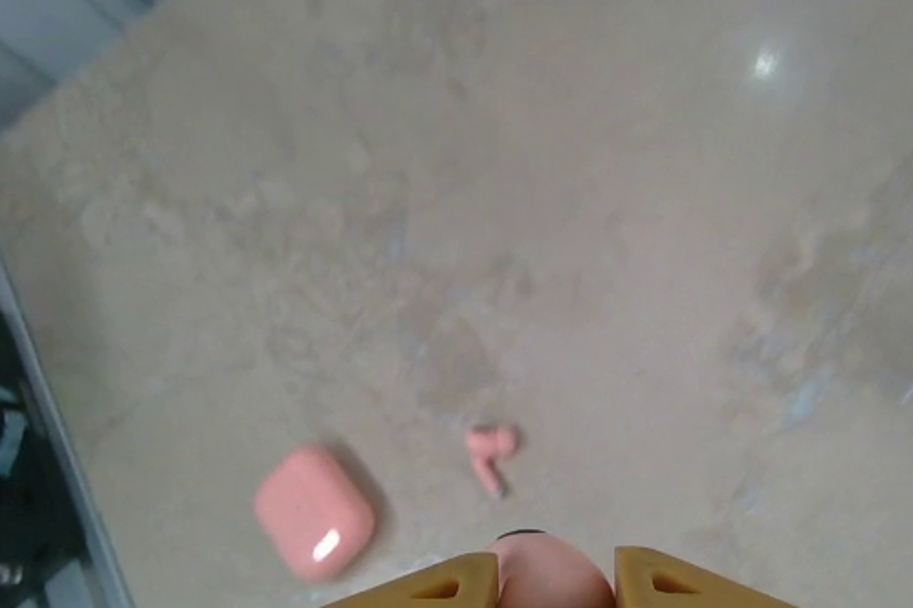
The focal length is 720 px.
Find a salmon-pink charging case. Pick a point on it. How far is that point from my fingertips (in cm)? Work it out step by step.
Where the fingertips would meet: at (567, 598), depth ≈ 9.4 cm
Salmon-pink charging case: at (314, 515), depth ≈ 32.3 cm
Ahead = object depth − fingertip depth = 32.3 − 9.4 = 22.9 cm
Right of the fingertips ≈ -11.2 cm
Down from the fingertips ≈ 5.0 cm
Total distance = √(ahead² + right² + down²) = √(22.9² + (-11.2)² + 5.0²) = 26.0 cm
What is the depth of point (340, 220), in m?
0.411
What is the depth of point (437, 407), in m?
0.348
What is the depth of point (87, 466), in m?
0.399
